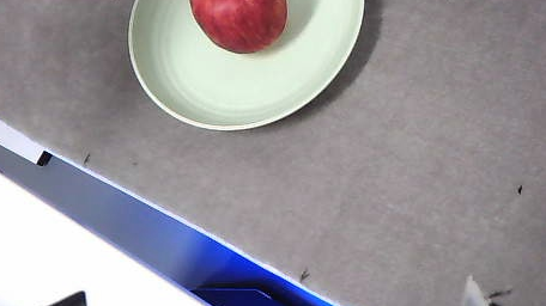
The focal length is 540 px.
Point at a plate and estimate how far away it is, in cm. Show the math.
Position in the image: (213, 87)
Opposite edges: (129, 23), (361, 23)
Size in pixels = 361 - 129 = 232 px
Real size ≈ 19.5 cm
Distance from the camera = focal length * real size / size in pixels = 540 * 19.5 / 232 = 45.4 cm
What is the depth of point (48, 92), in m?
0.496
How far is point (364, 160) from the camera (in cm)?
41.0
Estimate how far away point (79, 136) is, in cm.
47.6
